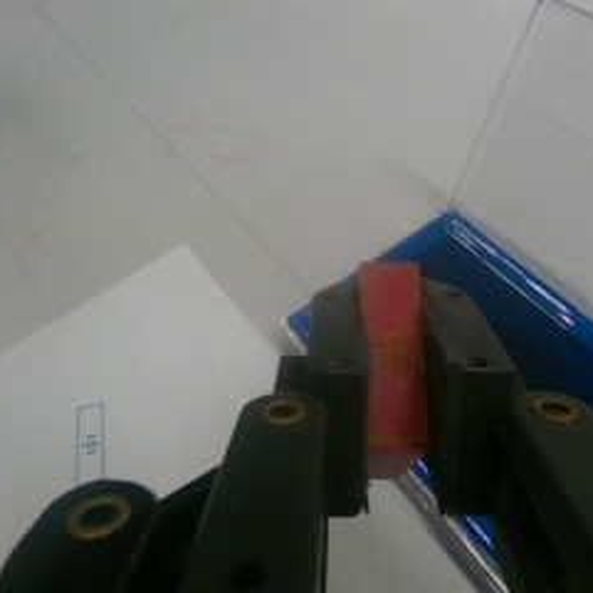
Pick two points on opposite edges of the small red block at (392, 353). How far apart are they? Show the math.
True span ≈ 4.0 cm
Edge pixels: (389, 262), (398, 472)
Apparent span = √((398 - 389)² + (472 - 262)²) = 210 px
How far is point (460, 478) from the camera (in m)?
0.076
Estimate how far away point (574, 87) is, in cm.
28.5
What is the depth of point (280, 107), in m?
0.295
